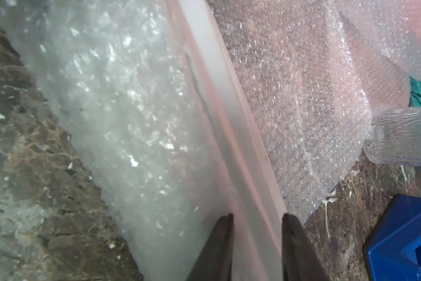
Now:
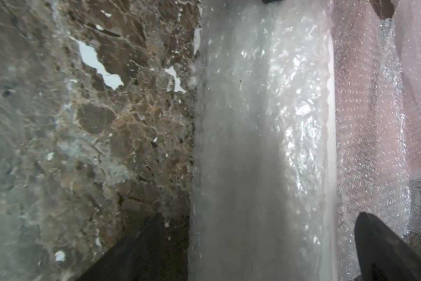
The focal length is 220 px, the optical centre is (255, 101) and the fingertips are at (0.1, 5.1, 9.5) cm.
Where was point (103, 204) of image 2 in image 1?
[23, 253]
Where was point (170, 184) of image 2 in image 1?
[103, 206]
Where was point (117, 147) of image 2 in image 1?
[21, 189]
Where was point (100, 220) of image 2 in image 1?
[24, 270]
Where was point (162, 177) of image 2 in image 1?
[92, 202]
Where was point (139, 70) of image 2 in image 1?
[22, 94]
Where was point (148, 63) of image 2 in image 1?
[32, 83]
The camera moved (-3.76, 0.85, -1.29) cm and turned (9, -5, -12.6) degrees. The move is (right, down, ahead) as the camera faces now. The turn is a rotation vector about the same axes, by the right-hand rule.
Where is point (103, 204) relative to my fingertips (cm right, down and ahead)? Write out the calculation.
Match in image 1: (23, 253)
Lens distortion: small
Corrected for the turn = (23, 253) rotated by (-9, 5, 12.6) degrees = (9, 236)
Shift in x = 9 - 103 = -94 px
Pixels from centre = 9 - 255 = -246 px
Depth = (focal length * move right - pixels from centre * move ahead) / shift = (220 * (-3.76) - (-246) * (-1.29)) / (-94) = (-827.2 - 317.34) / (-94) = -1144.54 / (-94) = 12.2 cm
Right of the camera ≈ -8.5 cm
Down from the camera ≈ 5.2 cm
Offset = (right, down, depth) - fingertips = (-8.5, 5.2, 12.2) - (0.1, 5.1, 9.5) = (-8.6, 0.1, 2.7) cm
Between the fingers? no
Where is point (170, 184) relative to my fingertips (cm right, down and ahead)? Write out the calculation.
Match in image 1: (103, 206)
Lens distortion: small
Corrected for the turn = (103, 206) rotated by (-9, 5, 12.6) degrees = (97, 208)
Shift in x = 97 - 170 = -73 px
Pixels from centre = 97 - 255 = -158 px
Depth = (focal length * move right - pixels from centre * move ahead) / shift = (220 * (-3.76) - (-158) * (-1.29)) / (-73) = (-827.2 - 203.82) / (-73) = -1031.02 / (-73) = 14.1 cm
Right of the camera ≈ -5.5 cm
Down from the camera ≈ 5.0 cm
Offset = (right, down, depth) - fingertips = (-5.5, 5.0, 14.1) - (0.1, 5.1, 9.5) = (-5.6, -0.1, 4.6) cm
Between the fingers? no
